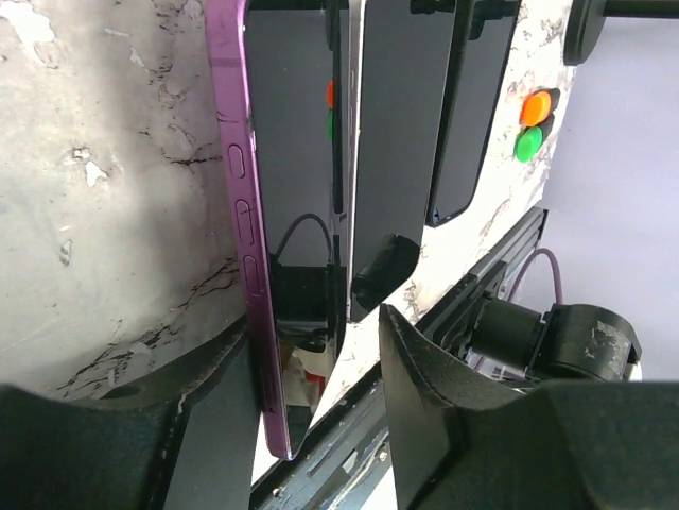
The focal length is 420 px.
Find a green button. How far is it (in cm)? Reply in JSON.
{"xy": [528, 142], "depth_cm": 37.7}
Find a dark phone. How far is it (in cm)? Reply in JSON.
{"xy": [484, 21], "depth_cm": 20.7}
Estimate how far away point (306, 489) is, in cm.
23.3
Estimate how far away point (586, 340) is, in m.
0.356
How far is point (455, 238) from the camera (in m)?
0.319
